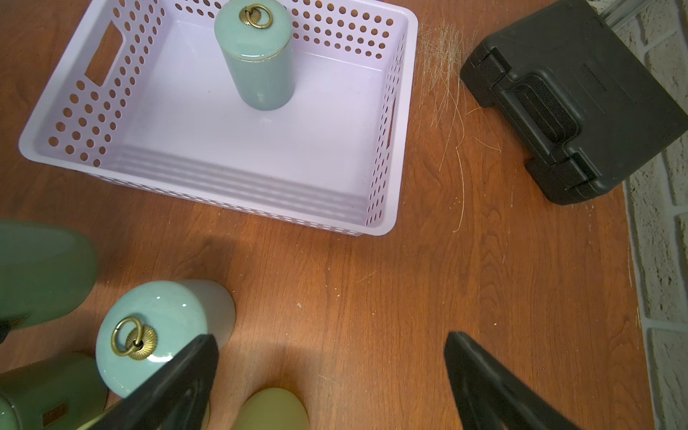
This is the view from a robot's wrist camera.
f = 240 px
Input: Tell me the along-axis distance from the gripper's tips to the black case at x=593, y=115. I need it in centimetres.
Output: 24.7 cm
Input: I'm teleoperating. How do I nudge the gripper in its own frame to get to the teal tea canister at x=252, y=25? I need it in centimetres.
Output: left: 8.2 cm, up: 13.5 cm and forward: 22.7 cm
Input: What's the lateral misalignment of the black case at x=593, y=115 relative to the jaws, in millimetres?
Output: right: 312 mm
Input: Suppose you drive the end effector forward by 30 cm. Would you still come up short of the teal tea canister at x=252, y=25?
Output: no
